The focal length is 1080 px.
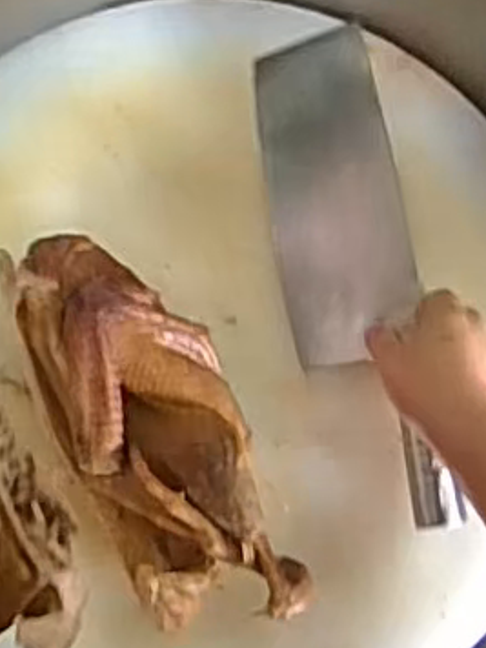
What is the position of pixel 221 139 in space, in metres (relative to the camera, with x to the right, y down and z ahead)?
(-0.013, -0.119, 0.721)

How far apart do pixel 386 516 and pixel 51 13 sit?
381 millimetres

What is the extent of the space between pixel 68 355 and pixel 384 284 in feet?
0.653

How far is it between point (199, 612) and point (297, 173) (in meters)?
0.286

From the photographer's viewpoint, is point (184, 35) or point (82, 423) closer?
point (82, 423)

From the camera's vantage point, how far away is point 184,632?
2.164 ft

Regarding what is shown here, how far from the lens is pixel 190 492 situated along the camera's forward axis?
63.2 centimetres

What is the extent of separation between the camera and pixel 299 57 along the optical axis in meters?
0.710

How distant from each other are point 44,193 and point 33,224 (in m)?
0.021

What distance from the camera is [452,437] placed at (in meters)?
0.551

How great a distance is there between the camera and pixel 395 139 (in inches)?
26.56

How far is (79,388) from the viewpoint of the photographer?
2.068 feet

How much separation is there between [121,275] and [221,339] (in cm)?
8.8

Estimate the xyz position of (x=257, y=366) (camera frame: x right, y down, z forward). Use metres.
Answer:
(0.010, 0.028, 0.702)

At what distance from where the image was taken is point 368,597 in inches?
26.40

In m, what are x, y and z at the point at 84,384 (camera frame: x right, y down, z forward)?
(-0.091, 0.036, 0.630)

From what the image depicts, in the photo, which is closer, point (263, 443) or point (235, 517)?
point (235, 517)

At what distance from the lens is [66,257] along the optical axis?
24.88 inches

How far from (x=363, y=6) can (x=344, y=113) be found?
9.8 centimetres

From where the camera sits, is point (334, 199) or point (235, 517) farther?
point (334, 199)

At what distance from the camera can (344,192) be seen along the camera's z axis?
2.261ft
